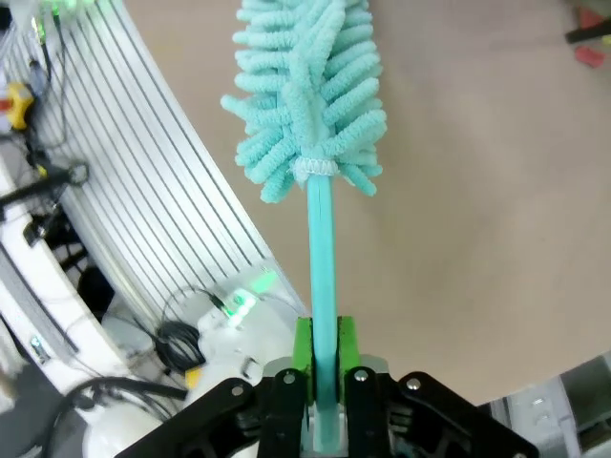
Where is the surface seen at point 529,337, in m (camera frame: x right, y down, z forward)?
(0.265, 0.112, 0.324)

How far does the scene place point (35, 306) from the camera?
0.58 m

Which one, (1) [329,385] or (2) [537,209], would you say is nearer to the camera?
(1) [329,385]

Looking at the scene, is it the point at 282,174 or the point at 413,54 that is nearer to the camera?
the point at 282,174

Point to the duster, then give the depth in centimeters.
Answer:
(306, 86), 11.1 centimeters

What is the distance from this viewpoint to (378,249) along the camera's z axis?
0.35 meters

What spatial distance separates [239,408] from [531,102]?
0.31 m

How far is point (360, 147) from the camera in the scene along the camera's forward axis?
4.87 inches

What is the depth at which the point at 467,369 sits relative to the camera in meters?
0.37

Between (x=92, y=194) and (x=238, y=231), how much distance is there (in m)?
0.30

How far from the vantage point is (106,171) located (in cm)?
51.6

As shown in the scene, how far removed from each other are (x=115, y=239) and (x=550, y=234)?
0.64m

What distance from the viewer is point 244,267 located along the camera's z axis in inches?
20.26

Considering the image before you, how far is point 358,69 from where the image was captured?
113mm

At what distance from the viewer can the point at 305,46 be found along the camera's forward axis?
0.366 feet

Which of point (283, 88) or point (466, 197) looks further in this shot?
point (466, 197)

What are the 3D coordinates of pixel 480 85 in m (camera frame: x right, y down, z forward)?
(0.159, -0.133, 0.252)

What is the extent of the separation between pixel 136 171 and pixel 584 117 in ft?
1.88
